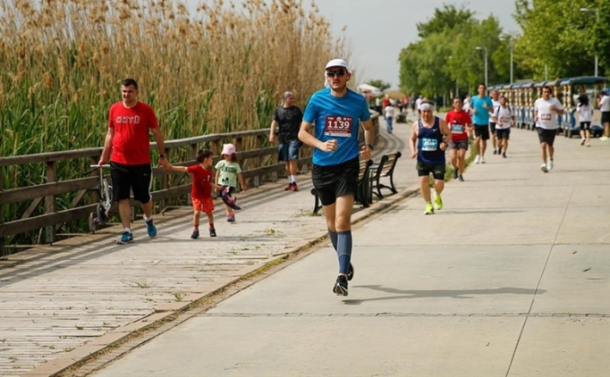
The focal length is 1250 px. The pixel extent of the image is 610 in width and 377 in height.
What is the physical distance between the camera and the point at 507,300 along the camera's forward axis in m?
8.91

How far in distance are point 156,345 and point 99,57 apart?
10655 mm

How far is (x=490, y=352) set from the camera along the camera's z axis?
7.09 meters

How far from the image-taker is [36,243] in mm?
13664

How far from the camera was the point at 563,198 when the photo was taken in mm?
17938

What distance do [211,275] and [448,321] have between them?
3.17 metres

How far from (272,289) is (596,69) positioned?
5990cm

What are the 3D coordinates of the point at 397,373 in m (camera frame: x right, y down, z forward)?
(0.49, 0.98, 6.62)

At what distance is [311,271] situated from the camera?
10828 mm

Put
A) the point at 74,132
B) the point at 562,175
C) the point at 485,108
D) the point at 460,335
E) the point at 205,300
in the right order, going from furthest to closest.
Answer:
1. the point at 485,108
2. the point at 562,175
3. the point at 74,132
4. the point at 205,300
5. the point at 460,335

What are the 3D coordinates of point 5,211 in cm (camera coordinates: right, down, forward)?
(-318, 24, 1330)

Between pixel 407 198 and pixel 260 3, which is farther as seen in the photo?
pixel 260 3

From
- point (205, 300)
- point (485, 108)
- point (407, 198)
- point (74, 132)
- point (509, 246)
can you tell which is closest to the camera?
point (205, 300)

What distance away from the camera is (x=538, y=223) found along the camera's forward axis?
14461mm

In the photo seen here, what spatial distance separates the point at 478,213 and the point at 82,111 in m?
5.30

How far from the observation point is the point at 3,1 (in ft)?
56.7

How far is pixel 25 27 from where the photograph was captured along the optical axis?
17156 mm

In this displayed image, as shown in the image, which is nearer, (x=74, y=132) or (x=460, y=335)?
(x=460, y=335)

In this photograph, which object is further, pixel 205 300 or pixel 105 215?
pixel 105 215

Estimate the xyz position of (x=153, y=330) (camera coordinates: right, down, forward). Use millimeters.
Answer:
(-995, 930, 8203)

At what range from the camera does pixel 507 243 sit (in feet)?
41.3

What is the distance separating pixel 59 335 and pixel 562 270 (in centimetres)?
446

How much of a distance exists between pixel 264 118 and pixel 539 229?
436 inches
